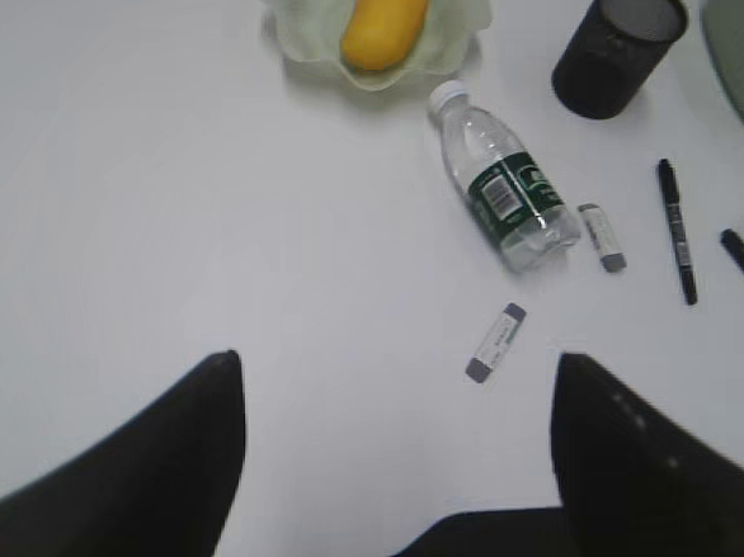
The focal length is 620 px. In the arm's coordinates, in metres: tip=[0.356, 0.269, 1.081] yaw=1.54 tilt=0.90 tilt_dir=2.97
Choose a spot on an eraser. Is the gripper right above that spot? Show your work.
Eraser: pixel (495, 344)
Spot straight below the gripper: (298, 534)
Error right in the image ≈ 0.134 m
Error up in the image ≈ 0.127 m
Image right, in the arm's axes = (cos(yaw), sin(yaw)) = (cos(1.54), sin(1.54)) = (0.031, 1.000)
Image up, in the arm's axes = (-sin(yaw), cos(yaw)) = (-1.000, 0.031)
Move = error right * image right + error up * image up = 0.134 * (0.031, 1.000) + 0.127 * (-1.000, 0.031) = (-0.123, 0.138) m
Target = tip + move = (0.356, 0.269) + (-0.123, 0.138) = (0.233, 0.407) m
Length of the move = sqrt((-0.123)^2 + 0.138^2) = 0.185 m
Lined up (within 0.02 m)? 0.185 >= 0.02, so no
